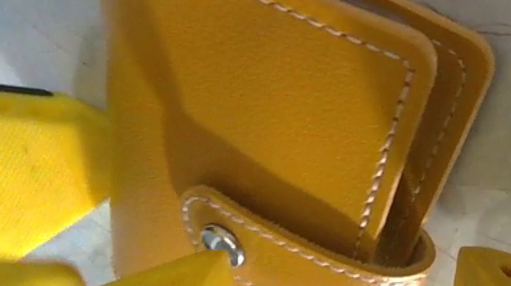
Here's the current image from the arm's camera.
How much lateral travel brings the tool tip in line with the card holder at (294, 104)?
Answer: 0.3 inches to the left
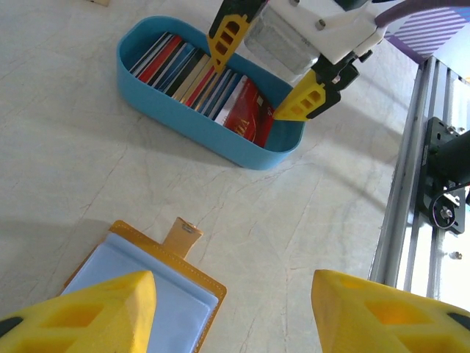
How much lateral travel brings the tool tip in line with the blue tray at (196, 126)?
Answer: 1.2 inches to the left
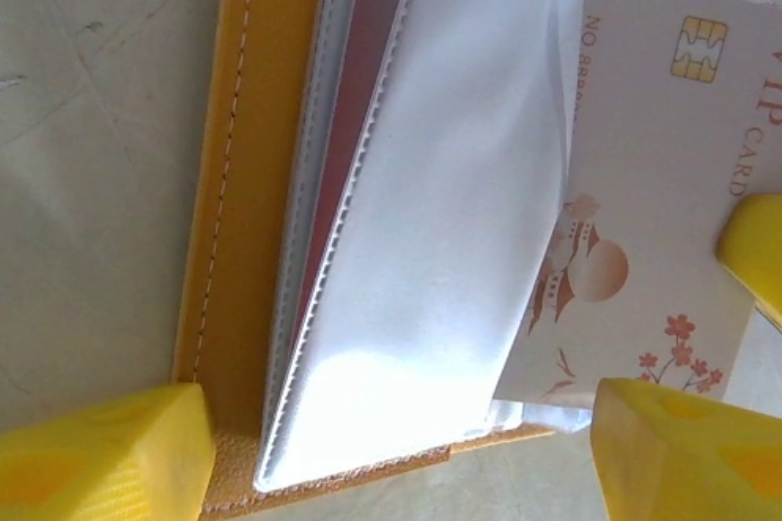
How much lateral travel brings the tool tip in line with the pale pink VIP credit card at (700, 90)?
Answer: 2.3 inches to the right
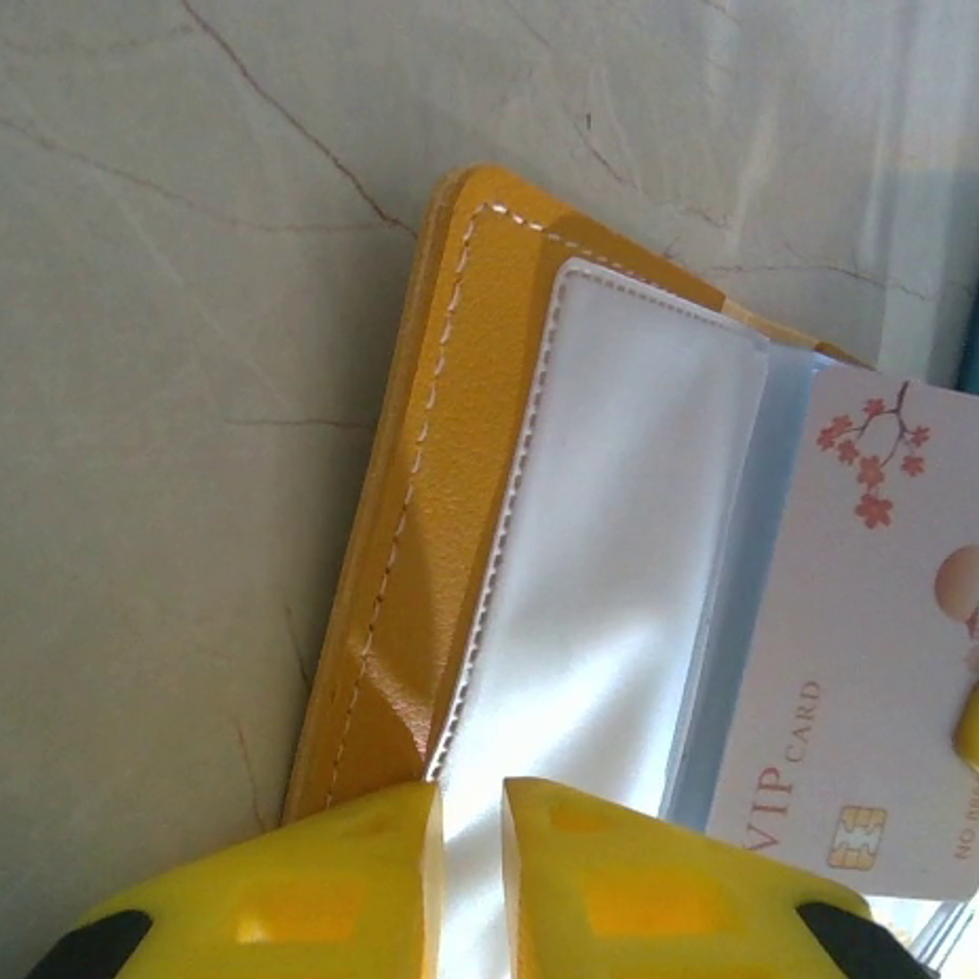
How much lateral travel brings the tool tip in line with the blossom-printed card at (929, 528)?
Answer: 2.9 inches to the right
